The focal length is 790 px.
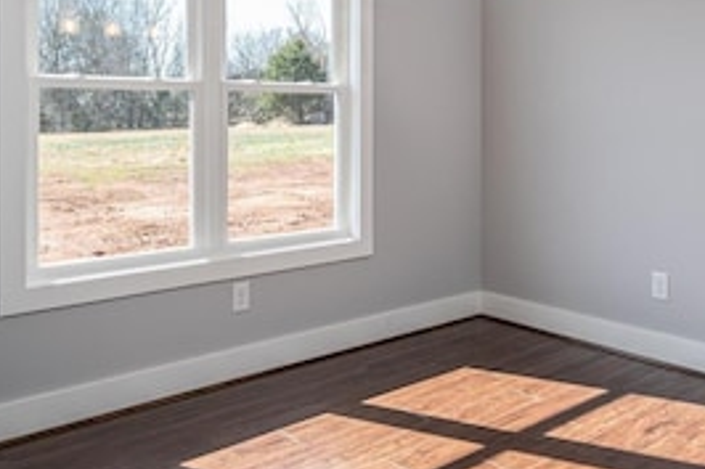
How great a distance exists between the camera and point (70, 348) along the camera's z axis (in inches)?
135

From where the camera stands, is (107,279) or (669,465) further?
(107,279)

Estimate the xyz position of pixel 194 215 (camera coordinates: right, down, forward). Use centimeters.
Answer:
(-73, -11, 381)

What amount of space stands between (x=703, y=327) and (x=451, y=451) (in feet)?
5.26

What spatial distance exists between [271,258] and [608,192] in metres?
1.83

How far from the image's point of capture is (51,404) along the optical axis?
11.1 ft

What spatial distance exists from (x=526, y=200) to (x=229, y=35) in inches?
79.2

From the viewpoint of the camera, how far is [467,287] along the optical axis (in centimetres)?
495

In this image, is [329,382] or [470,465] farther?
[329,382]

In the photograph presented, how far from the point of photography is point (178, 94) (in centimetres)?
369

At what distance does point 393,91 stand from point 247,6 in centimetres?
98

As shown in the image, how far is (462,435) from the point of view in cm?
324

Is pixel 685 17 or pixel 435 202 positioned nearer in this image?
pixel 685 17

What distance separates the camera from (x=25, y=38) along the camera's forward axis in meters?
3.16

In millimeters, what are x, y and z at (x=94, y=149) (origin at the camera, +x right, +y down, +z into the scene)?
(-1106, -384, 3474)

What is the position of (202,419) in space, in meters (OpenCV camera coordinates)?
(-0.61, 0.74, 3.47)

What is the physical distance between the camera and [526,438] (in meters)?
3.21

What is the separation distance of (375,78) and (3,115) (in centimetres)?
191

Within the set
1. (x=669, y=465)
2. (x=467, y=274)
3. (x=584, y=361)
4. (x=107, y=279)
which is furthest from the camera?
(x=467, y=274)

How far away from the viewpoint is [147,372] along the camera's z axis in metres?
3.64

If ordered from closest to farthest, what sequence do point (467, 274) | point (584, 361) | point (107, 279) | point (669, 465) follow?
point (669, 465)
point (107, 279)
point (584, 361)
point (467, 274)

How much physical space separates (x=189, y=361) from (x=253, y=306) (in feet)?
1.30

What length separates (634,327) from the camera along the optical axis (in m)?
4.18
